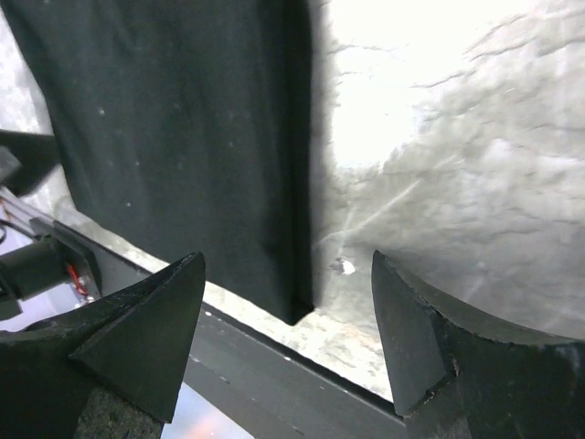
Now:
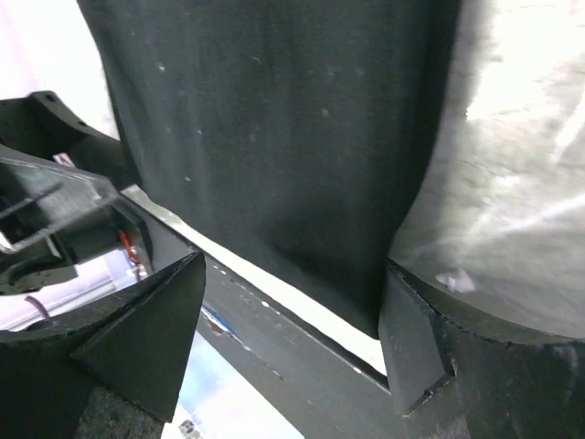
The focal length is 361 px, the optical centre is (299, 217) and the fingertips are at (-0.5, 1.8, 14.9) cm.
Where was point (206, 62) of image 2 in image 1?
[138, 108]
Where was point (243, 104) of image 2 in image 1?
[170, 140]
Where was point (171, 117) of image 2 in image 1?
[112, 152]
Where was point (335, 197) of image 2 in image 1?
[245, 207]
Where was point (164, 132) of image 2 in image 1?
[107, 165]
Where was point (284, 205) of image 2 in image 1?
[209, 218]
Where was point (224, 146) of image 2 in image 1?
[158, 174]
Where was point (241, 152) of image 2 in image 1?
[172, 178]
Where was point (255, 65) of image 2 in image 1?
[177, 110]
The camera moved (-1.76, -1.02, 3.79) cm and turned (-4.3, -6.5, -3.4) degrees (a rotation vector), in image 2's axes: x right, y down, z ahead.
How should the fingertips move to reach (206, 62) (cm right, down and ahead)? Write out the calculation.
Same point in image 1: (138, 108)
Lens distortion: small, but the point shifts too little to triangulate reliably
Depth by eye ≈ 15.2 cm
Right of the camera = (x - centre x) × depth / focal length = (206 - 299) × 15.2 / 361 = -3.9 cm
Down from the camera = (y - centre y) × depth / focal length = (62 - 217) × 15.2 / 361 = -6.5 cm
From the fingertips = (right, down, depth) - fingertips = (-3.9, -6.5, 15.2) - (-0.5, 1.8, 14.9) = (-3.4, -8.3, 0.3) cm
Is that point where the fingertips would close? no
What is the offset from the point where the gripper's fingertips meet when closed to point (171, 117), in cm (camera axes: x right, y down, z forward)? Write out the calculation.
Same point in image 1: (112, 152)
Lens distortion: small
Corrected for the turn = (112, 152) rotated by (4.3, 6.5, 3.4) degrees = (163, 118)
Parallax in x = 163 - 171 = -8 px, too small to triangulate
Depth by eye ≈ 19.8 cm
Right of the camera = (x - centre x) × depth / focal length = (171 - 299) × 19.8 / 361 = -7.0 cm
Down from the camera = (y - centre y) × depth / focal length = (117 - 217) × 19.8 / 361 = -5.5 cm
From the fingertips = (right, down, depth) - fingertips = (-7.0, -5.5, 19.8) - (-0.5, 1.8, 14.9) = (-6.5, -7.3, 4.9) cm
Is that point where the fingertips would close? no
